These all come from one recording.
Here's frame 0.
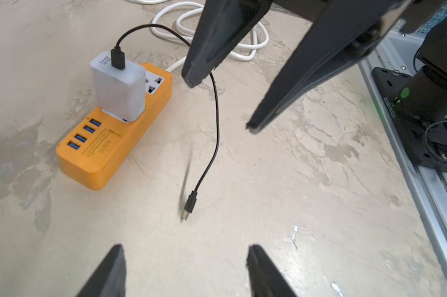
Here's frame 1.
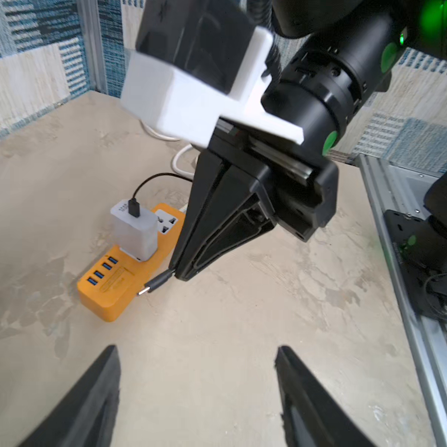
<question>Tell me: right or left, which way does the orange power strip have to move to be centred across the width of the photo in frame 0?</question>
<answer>right</answer>
